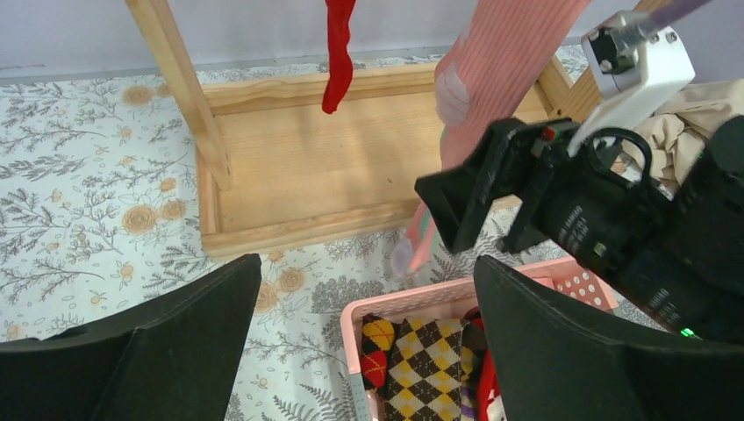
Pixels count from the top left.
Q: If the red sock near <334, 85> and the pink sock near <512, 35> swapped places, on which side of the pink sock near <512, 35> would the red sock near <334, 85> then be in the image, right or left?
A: Right.
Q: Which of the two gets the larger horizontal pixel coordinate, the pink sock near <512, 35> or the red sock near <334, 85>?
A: The pink sock.
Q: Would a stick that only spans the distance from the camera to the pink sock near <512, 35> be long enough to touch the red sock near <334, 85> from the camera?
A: No.
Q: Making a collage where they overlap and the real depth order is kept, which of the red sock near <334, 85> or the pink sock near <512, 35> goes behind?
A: The red sock.
